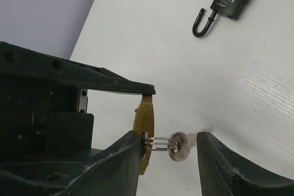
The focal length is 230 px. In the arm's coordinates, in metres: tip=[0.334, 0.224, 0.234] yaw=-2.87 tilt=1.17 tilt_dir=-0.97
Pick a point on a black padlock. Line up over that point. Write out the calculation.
Black padlock: pixel (229, 3)
Spot straight below the gripper: (266, 142)
Error right in the image ~ -0.034 m
Error up in the image ~ 0.223 m
Image right, in the arm's axes = (cos(yaw), sin(yaw)) = (cos(-2.87), sin(-2.87)) = (-0.963, -0.268)
Image up, in the arm's axes = (-sin(yaw), cos(yaw)) = (0.268, -0.963)
Move = error right * image right + error up * image up = -0.034 * (-0.963, -0.268) + 0.223 * (0.268, -0.963) = (0.093, -0.206) m
New position = tip + move = (0.334, 0.224) + (0.093, -0.206) = (0.427, 0.018) m
Length of the move = sqrt(0.093**2 + (-0.206)**2) = 0.226 m
Lined up before the move (within 0.02 m)? 0.226 >= 0.02, so no
